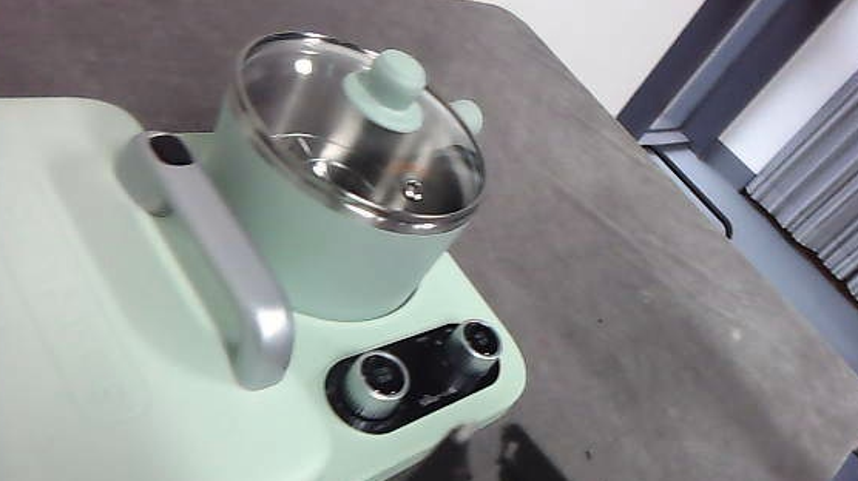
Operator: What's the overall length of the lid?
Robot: 15.4cm
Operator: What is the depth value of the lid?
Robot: 41.5cm
